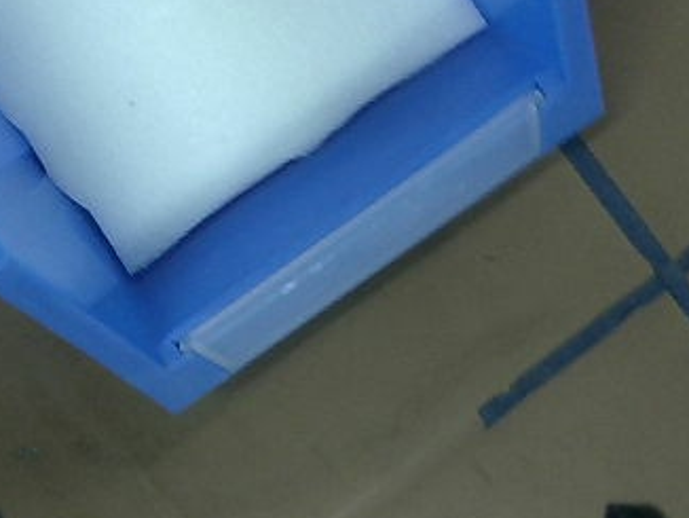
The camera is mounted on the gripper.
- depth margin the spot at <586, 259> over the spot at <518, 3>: 101 mm
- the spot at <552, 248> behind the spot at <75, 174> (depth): 66 mm
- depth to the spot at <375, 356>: 435 mm
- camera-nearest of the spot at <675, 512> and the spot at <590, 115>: the spot at <590, 115>
